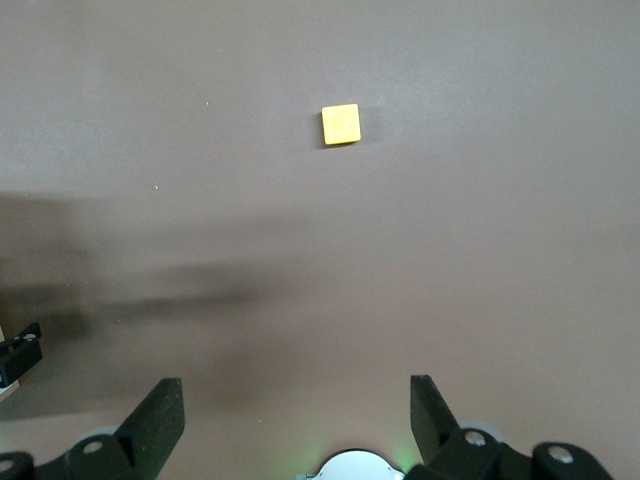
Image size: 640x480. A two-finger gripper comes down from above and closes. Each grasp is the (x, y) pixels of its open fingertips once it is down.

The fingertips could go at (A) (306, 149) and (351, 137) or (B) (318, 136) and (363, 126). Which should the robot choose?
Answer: B

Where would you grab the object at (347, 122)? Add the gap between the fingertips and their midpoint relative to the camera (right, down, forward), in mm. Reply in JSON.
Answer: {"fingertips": [[317, 128], [364, 123]], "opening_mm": 69, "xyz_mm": [26, -168, 563]}

